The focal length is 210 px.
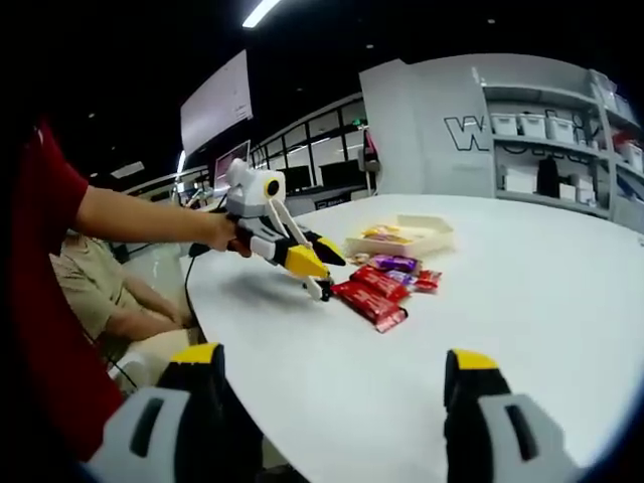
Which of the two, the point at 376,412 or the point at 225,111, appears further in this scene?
the point at 225,111

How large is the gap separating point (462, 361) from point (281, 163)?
522.2 cm

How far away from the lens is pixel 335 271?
0.323 meters

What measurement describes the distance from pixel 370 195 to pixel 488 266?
2703 millimetres

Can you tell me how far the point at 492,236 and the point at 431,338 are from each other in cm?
34.2

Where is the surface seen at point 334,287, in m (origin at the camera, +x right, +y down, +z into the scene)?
(0.002, 0.041, 0.253)

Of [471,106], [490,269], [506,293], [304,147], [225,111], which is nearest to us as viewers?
[506,293]

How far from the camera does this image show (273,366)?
0.157 m

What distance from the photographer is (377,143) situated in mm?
2521

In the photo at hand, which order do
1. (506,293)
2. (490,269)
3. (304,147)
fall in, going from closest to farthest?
(506,293) → (490,269) → (304,147)

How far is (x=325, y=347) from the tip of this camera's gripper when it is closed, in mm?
58

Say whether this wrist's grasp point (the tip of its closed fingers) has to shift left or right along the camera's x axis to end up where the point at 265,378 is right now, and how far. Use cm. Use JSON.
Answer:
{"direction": "left", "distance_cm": 6.6}

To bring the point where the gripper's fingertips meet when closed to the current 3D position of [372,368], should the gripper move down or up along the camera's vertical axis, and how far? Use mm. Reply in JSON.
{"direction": "down", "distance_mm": 34}

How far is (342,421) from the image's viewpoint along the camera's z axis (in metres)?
0.104

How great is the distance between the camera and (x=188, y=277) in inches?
15.20

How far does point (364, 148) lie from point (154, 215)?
9.045 ft

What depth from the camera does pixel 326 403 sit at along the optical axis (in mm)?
120

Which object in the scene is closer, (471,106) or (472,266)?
(472,266)

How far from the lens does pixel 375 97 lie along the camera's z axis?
2.241m

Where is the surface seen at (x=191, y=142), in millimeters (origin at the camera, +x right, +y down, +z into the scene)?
(-722, -567, 789)

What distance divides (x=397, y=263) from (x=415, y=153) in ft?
8.376

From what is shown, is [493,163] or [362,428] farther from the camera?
[493,163]

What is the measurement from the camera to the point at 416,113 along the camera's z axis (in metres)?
2.094

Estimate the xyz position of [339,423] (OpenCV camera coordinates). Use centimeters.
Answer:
(0.4, 10.8, 10.3)

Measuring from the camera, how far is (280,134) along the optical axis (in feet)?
14.277

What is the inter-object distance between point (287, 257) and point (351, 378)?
141 mm

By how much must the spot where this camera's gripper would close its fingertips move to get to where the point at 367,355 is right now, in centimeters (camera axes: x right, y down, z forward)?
(1.8, 2.9, 3.1)
